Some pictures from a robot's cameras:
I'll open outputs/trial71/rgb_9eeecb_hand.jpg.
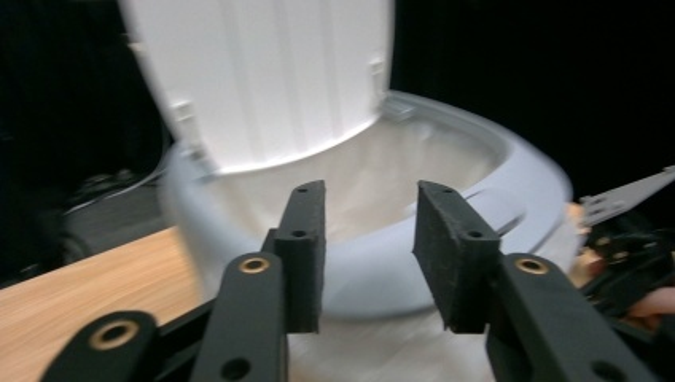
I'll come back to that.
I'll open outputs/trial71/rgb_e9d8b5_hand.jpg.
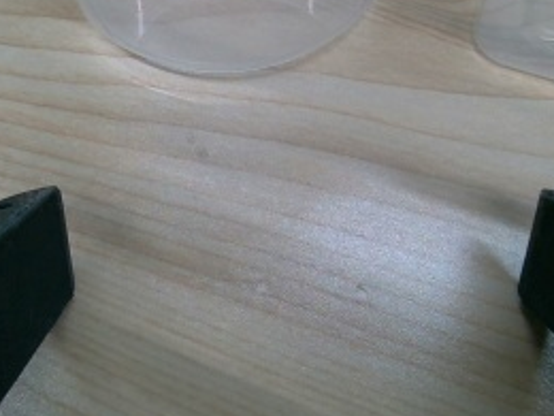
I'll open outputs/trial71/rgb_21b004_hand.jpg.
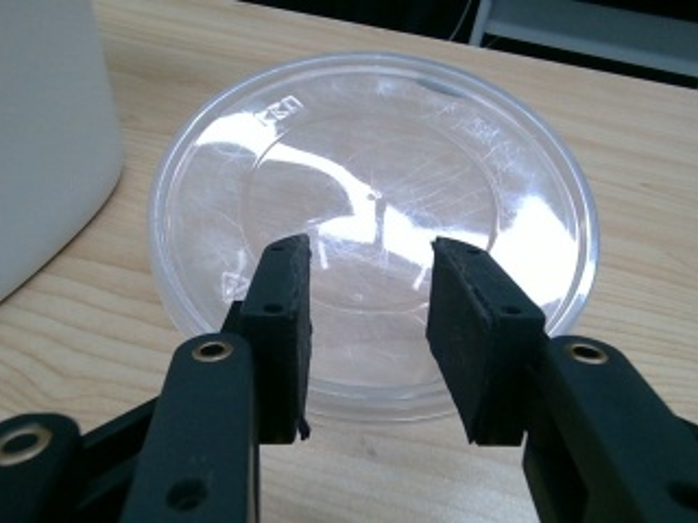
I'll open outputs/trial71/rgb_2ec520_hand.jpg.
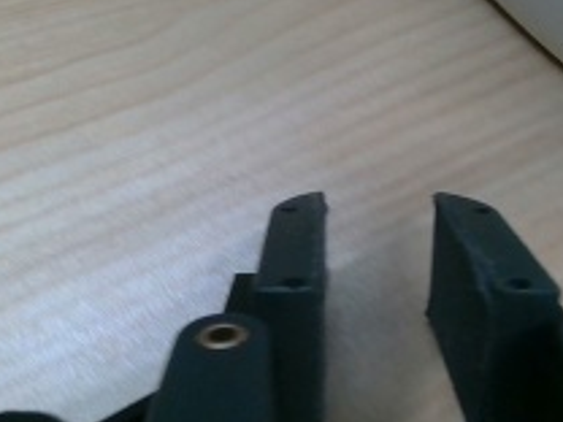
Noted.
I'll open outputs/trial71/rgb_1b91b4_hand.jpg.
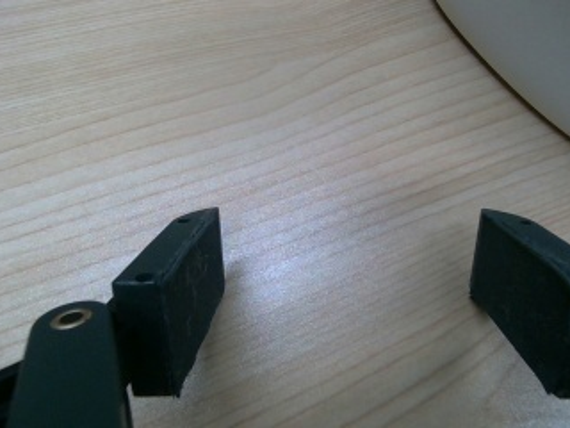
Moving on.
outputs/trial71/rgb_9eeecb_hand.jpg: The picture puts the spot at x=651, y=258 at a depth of 1 foot.
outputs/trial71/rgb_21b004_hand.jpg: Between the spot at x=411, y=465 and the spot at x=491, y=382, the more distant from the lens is the spot at x=411, y=465.
